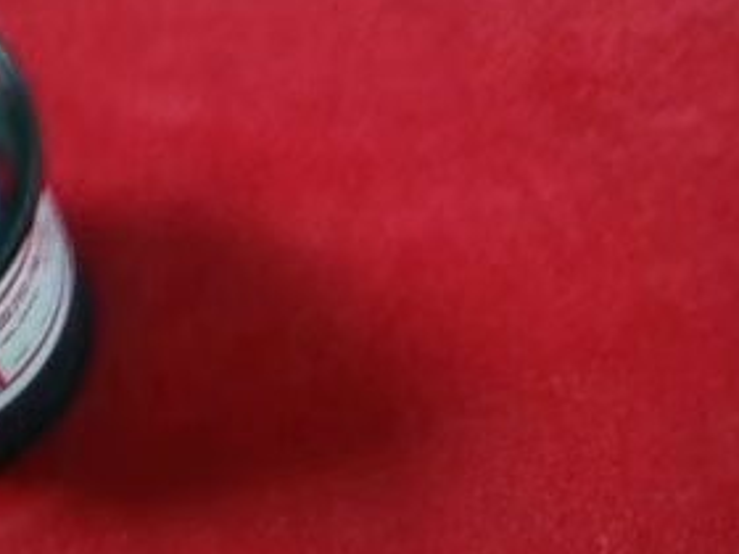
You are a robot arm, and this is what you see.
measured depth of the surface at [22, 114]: 13.2 inches
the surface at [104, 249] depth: 16.7 inches
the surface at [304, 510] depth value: 15.6 inches
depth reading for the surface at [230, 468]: 15.8 inches
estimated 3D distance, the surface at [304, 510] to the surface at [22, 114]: 4.9 inches
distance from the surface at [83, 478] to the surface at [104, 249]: 2.5 inches
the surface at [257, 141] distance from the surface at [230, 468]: 3.6 inches
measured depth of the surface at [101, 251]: 16.7 inches
